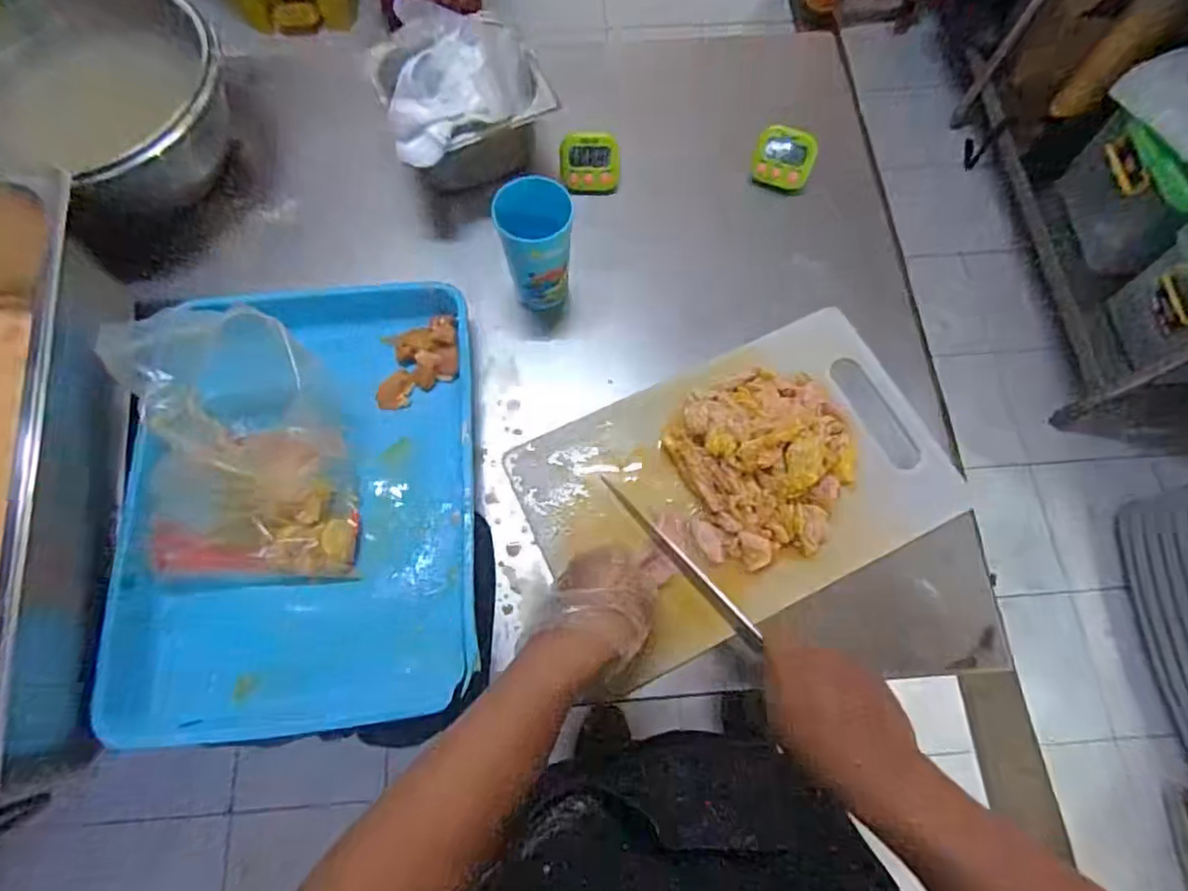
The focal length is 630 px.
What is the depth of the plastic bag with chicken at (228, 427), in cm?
54.8
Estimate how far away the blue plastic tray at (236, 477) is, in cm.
56.1
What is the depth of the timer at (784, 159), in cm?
71.1
